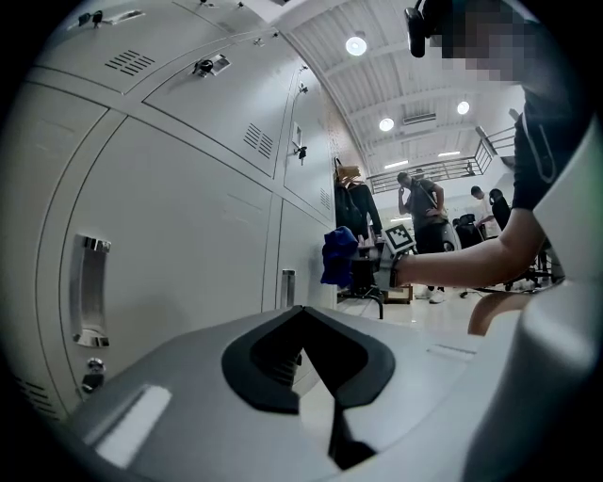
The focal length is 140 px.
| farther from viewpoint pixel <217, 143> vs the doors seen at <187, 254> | pixel <217, 143> |
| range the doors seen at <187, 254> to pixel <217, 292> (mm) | 61 |
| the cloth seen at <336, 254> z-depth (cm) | 33 |
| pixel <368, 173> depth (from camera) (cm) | 475 |
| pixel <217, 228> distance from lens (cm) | 18 |
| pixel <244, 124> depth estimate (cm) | 23 |
